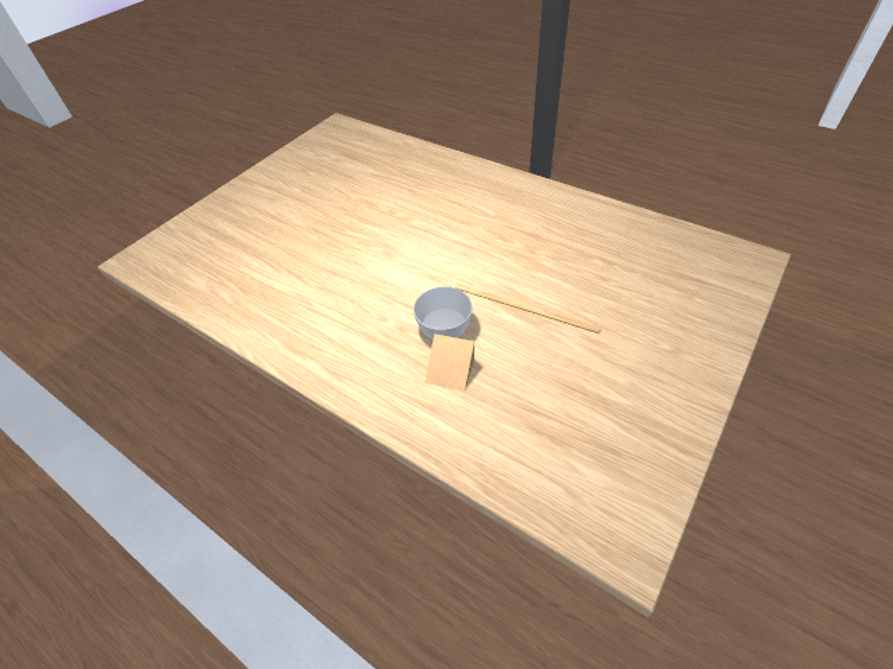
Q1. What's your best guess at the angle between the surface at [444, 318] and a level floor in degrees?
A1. About 0°.

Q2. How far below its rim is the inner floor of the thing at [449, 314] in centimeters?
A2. About 4.6 cm.

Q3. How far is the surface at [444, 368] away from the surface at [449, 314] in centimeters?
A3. About 14.2 cm.

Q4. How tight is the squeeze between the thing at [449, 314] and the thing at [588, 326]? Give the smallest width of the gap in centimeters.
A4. About 4.9 cm.

